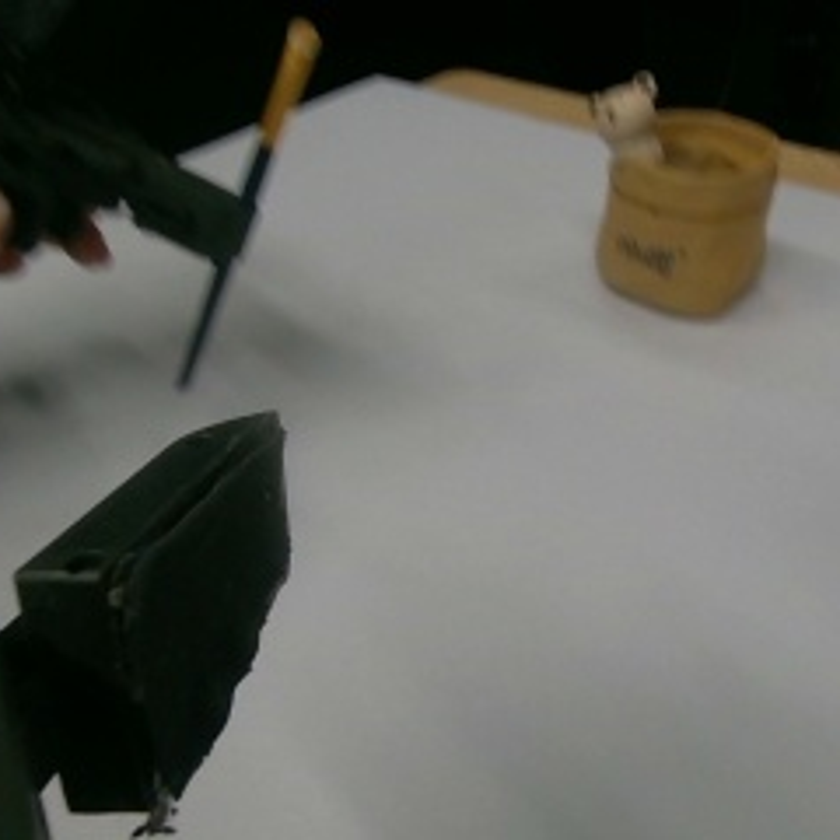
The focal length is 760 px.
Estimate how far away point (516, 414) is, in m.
0.340
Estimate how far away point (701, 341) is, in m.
0.367
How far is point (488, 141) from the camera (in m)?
0.569
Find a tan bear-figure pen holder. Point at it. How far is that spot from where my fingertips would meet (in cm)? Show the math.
Where the fingertips would meet: at (580, 463), depth: about 11.2 cm
Tan bear-figure pen holder: at (684, 232), depth: about 34.7 cm
Forward = object depth - fingertip depth = 34.7 - 11.2 = 23.5 cm
Right of the fingertips: about 6.6 cm
Down from the fingertips: about -9.2 cm
Straight-line distance = sqrt(forward^2 + right^2 + down^2) = sqrt(23.5^2 + 6.6^2 + (-9.2)^2) = 26.1 cm
